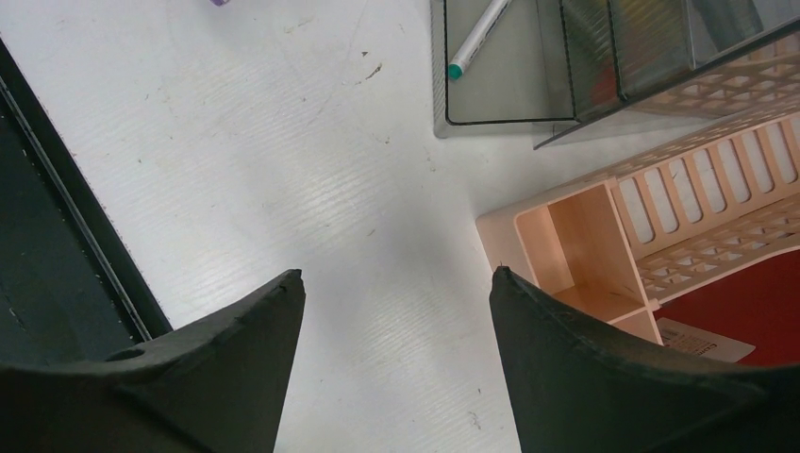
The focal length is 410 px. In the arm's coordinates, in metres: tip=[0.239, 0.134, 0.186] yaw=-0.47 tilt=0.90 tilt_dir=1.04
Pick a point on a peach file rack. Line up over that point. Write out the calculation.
Peach file rack: pixel (640, 231)
Going straight down, the gripper lands at: (381, 255)
Gap right in the picture ~ 0.217 m
Gap up in the picture ~ 0.019 m
Picture right, in the arm's axes = (cos(yaw), sin(yaw)) = (cos(-0.47), sin(-0.47)) = (0.892, -0.453)
Picture up, in the arm's axes = (-sin(yaw), cos(yaw)) = (0.453, 0.892)
Move = gap right * picture right + gap up * picture up = 0.217 * (0.892, -0.453) + 0.019 * (0.453, 0.892) = (0.202, -0.081) m
Goal = tip + move = (0.239, 0.134) + (0.202, -0.081) = (0.441, 0.053) m
Distance to move = sqrt(0.202**2 + (-0.081)**2) = 0.218 m
Lined up before the move (within 0.02 m)? 0.218 >= 0.02, so no
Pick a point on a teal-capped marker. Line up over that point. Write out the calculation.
Teal-capped marker: pixel (465, 56)
Going straight down, the gripper lands at: (381, 255)
Gap right in the picture ~ 0.063 m
Gap up in the picture ~ 0.153 m
Picture right, in the arm's axes = (cos(yaw), sin(yaw)) = (cos(-0.47), sin(-0.47)) = (0.892, -0.453)
Picture up, in the arm's axes = (-sin(yaw), cos(yaw)) = (0.453, 0.892)
Move = gap right * picture right + gap up * picture up = 0.063 * (0.892, -0.453) + 0.153 * (0.453, 0.892) = (0.126, 0.108) m
Goal = tip + move = (0.239, 0.134) + (0.126, 0.108) = (0.365, 0.242) m
Distance to move = sqrt(0.126**2 + 0.108**2) = 0.166 m
Lined up before the move (within 0.02 m)? 0.166 >= 0.02, so no
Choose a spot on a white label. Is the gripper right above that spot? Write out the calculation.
White label: pixel (687, 339)
Going straight down, the gripper lands at: (381, 255)
Gap right in the picture ~ 0.214 m
Gap up in the picture ~ -0.057 m
Picture right, in the arm's axes = (cos(yaw), sin(yaw)) = (cos(-0.47), sin(-0.47)) = (0.892, -0.453)
Picture up, in the arm's axes = (-sin(yaw), cos(yaw)) = (0.453, 0.892)
Move = gap right * picture right + gap up * picture up = 0.214 * (0.892, -0.453) + (-0.057) * (0.453, 0.892) = (0.165, -0.148) m
Goal = tip + move = (0.239, 0.134) + (0.165, -0.148) = (0.404, -0.014) m
Distance to move = sqrt(0.165**2 + (-0.148)**2) = 0.222 m
Lined up (within 0.02 m)? 0.222 >= 0.02, so no
